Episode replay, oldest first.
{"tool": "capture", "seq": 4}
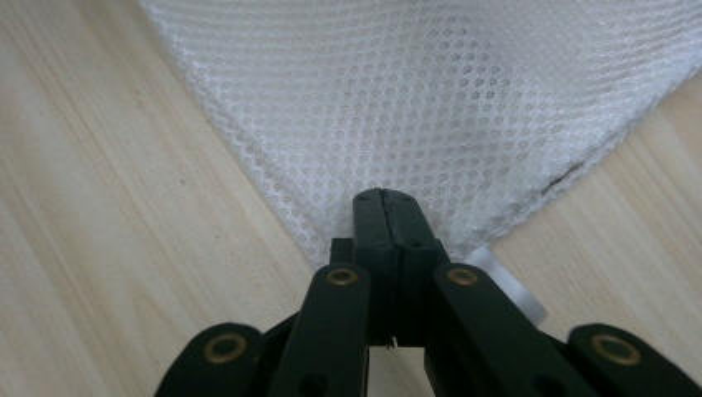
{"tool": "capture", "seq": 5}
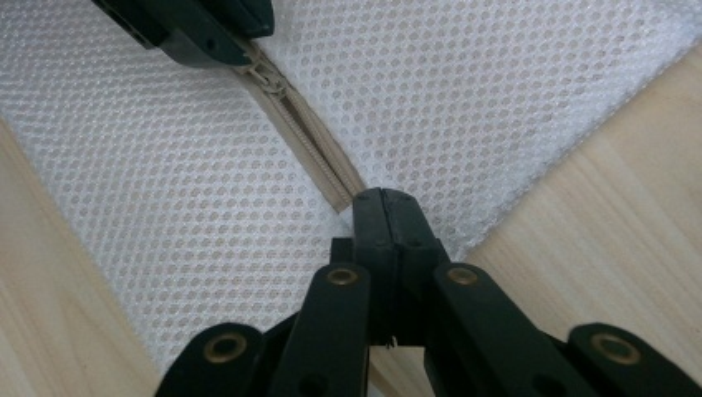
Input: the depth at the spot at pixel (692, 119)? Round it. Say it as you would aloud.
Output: Eleven centimetres.
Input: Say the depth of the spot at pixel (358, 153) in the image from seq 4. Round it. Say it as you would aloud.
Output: Twelve centimetres.
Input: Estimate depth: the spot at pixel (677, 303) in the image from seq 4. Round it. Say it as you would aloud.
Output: Eleven centimetres.
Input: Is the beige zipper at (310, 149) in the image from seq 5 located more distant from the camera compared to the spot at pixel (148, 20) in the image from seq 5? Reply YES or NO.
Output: YES.
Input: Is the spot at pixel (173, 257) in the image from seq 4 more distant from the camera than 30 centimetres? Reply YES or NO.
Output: NO.
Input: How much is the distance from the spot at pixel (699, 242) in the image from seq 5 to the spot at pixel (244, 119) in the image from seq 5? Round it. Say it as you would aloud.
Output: Fifteen centimetres.
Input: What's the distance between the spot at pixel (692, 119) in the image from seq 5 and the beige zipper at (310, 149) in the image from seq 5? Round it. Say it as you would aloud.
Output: Twelve centimetres.
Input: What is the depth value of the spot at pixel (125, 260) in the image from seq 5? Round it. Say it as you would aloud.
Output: Twelve centimetres.
